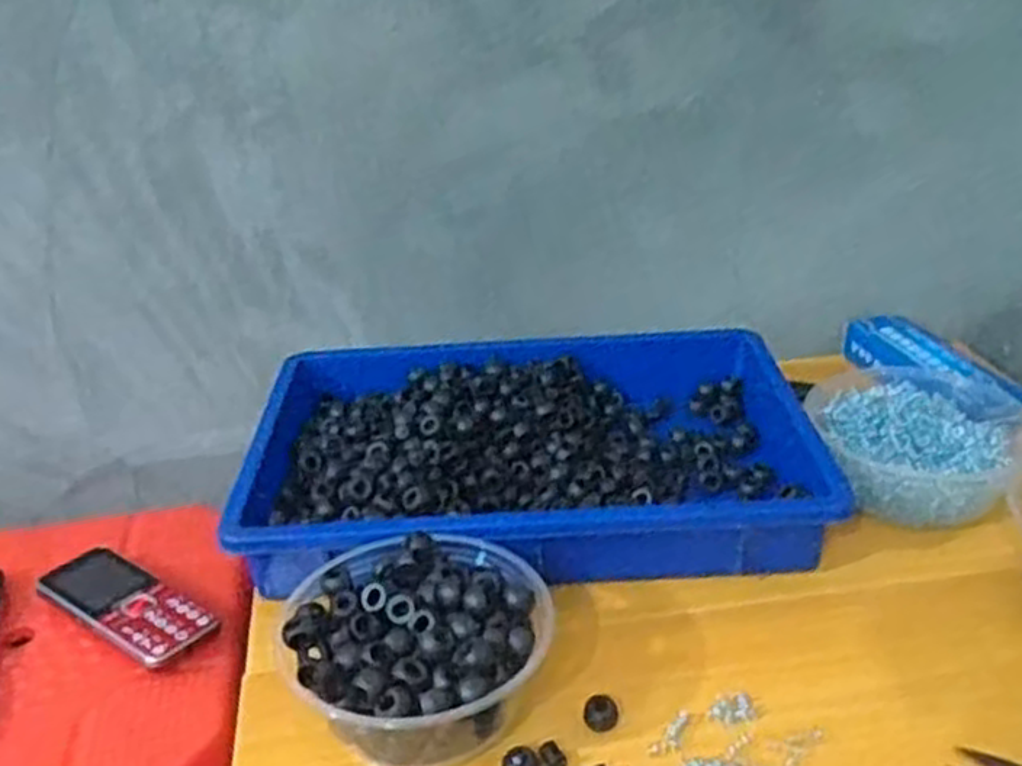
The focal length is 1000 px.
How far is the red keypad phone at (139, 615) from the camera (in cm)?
63.3
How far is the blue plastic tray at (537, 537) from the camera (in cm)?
66.8
